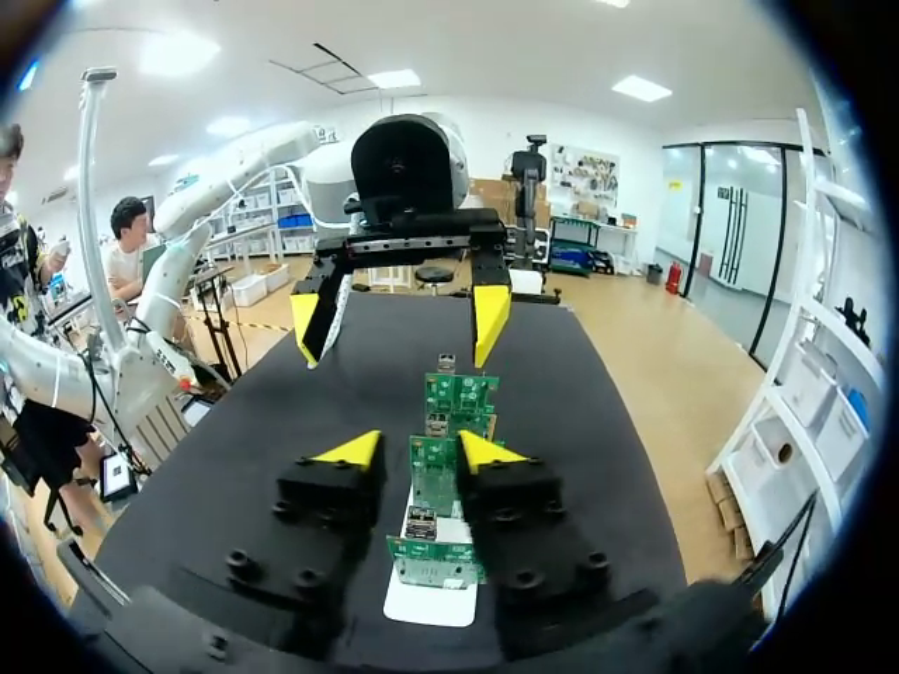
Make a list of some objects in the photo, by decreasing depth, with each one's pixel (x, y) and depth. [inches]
- white storage bin: [304, 243], 164.9 in
- blue storage bin: [295, 221], 153.0 in
- black trash can: [653, 273], 132.0 in
- red fire extinguisher: [674, 274], 121.5 in
- white storage bin: [277, 275], 118.4 in
- white storage bin: [250, 289], 103.3 in
- black round stool: [434, 277], 85.3 in
- green circuit board: [444, 393], 10.4 in
- green circuit board: [433, 464], 7.9 in
- green circuit board: [444, 565], 5.5 in

